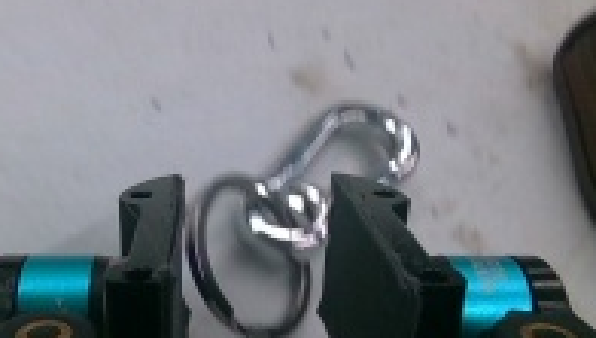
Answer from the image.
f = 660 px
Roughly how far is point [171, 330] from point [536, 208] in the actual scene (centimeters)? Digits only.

11.9

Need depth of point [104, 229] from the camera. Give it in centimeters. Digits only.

11.6

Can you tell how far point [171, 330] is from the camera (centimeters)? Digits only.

7.2

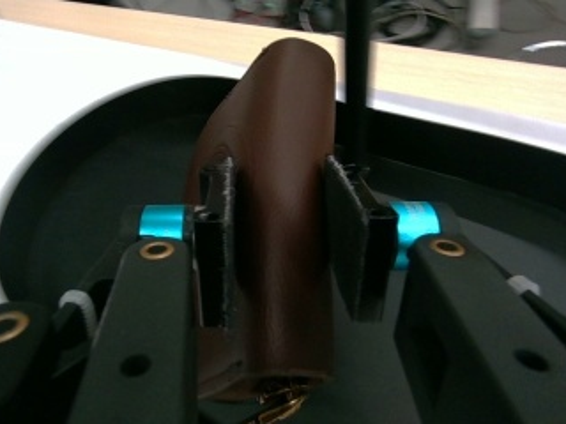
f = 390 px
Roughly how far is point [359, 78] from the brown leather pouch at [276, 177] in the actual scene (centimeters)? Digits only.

6.4

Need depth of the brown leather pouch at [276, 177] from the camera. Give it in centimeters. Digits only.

10.9

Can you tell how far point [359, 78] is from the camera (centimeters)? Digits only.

14.8

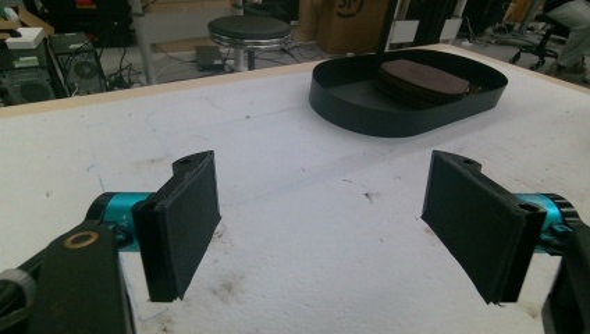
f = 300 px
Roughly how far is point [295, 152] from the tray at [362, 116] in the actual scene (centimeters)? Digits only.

8.0

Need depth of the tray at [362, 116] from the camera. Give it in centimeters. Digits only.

30.0

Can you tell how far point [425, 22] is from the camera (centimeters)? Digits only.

137.1

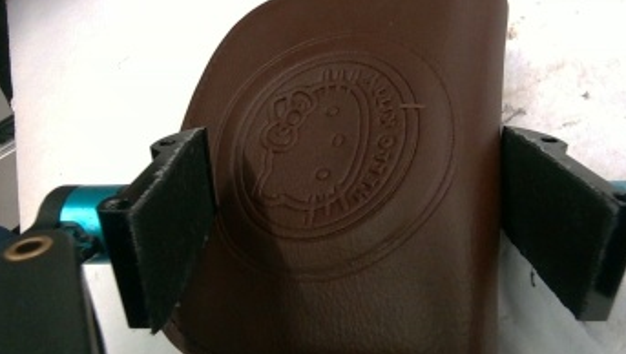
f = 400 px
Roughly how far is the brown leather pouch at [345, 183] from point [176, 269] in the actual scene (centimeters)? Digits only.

3.9

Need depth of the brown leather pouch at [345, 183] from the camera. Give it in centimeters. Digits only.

8.5

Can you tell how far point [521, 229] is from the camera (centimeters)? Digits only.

7.9

